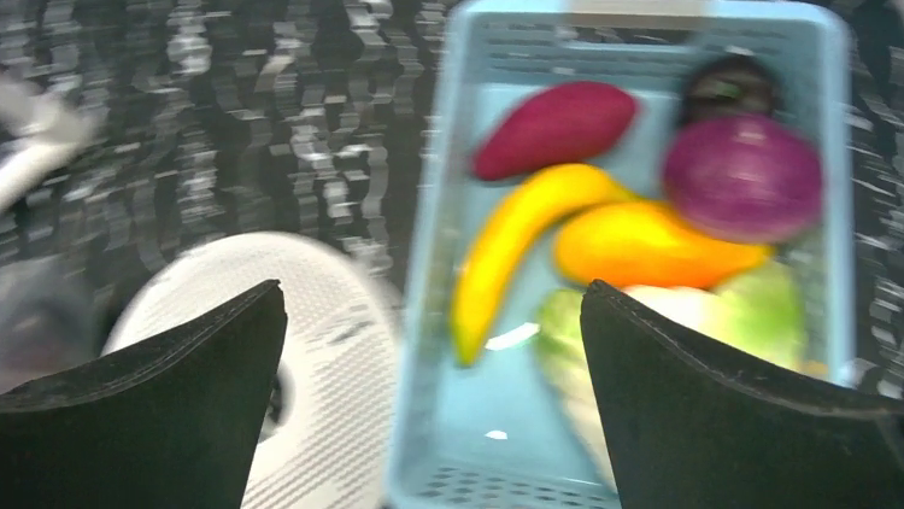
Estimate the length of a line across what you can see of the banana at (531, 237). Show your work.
True size ≈ 13.4 cm
Opposite edges: (451, 318), (600, 170)
Size in the image = √((600 − 451)² + (318 − 170)²) = 210 px
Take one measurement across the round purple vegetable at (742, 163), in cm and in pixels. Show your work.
True size ≈ 6.1 cm
Opposite edges: (742, 115), (742, 241)
Size in the image = 241 − 115 = 126 px
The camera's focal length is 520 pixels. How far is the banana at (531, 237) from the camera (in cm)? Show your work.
Distance from the camera = focal length × true size ÷ size in the image = 520 × 13.4 ÷ 210 = 33.2 cm
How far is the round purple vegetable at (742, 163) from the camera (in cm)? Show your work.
Distance from the camera = focal length × true size ÷ size in the image = 520 × 6.1 ÷ 126 = 25.2 cm
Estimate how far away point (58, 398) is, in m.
0.067
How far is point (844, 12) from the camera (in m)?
0.359
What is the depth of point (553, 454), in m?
0.323
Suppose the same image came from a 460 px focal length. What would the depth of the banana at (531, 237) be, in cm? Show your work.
Distance from the camera = focal length × true size ÷ size in the image = 460 × 13.4 ÷ 210 = 29.4 cm
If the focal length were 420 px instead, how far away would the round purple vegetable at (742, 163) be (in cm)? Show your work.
Distance from the camera = focal length × true size ÷ size in the image = 420 × 6.1 ÷ 126 = 20.3 cm
